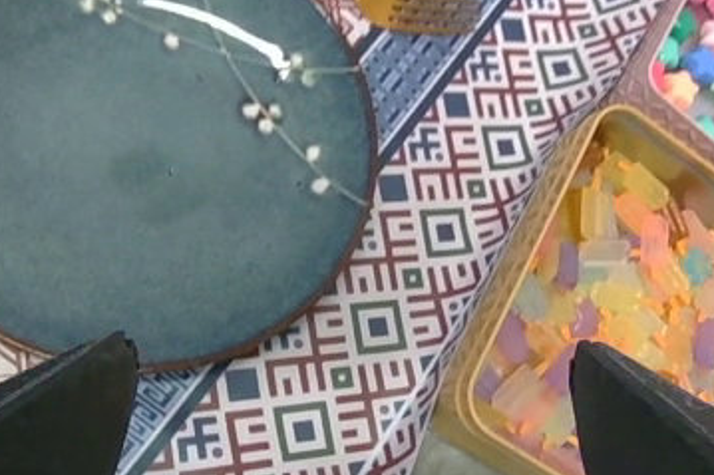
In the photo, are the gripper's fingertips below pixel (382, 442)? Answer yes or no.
No.
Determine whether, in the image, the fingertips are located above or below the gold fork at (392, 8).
The fingertips appear below the gold fork at (392, 8) in the image.
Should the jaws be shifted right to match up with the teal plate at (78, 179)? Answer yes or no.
No
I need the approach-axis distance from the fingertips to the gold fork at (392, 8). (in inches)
Approx. 11.3 in.
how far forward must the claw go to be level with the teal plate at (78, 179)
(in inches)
The teal plate at (78, 179) is 6.4 in ahead.
